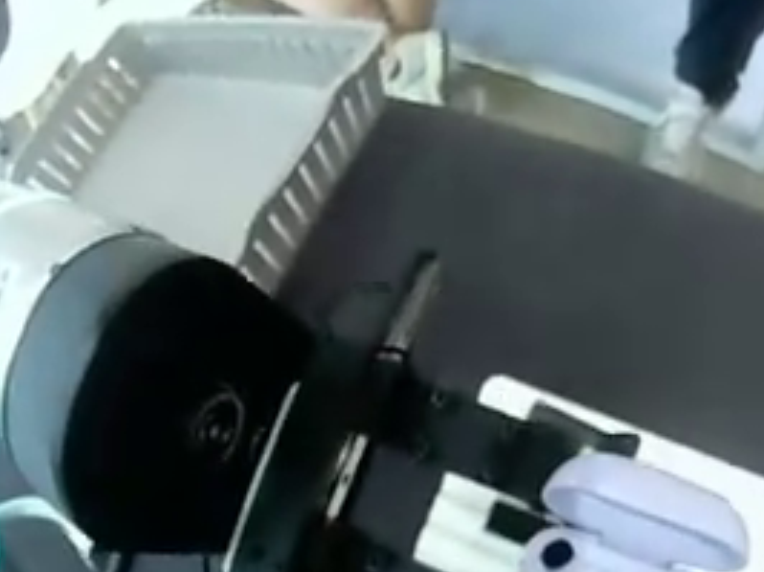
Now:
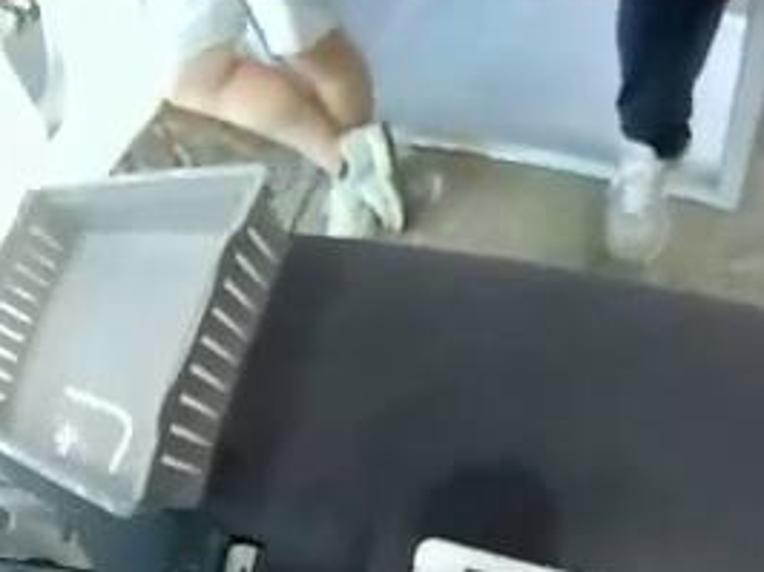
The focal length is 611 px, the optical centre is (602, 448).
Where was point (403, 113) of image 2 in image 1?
[459, 28]
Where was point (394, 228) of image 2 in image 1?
hidden
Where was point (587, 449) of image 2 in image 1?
[649, 319]
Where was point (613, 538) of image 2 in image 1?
[663, 400]
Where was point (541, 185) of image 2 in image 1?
[582, 118]
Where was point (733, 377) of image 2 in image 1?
out of view
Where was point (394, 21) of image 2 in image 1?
out of view
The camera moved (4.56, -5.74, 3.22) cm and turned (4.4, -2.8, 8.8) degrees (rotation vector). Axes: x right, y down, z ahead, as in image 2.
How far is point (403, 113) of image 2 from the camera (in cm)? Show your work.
Match in image 1: (459, 28)
Lens distortion: too large to triangulate
Depth ≈ 128.7 cm
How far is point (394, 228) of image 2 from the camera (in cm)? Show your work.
Match in image 1: hidden, so can't triangulate
Depth ≈ 122.7 cm
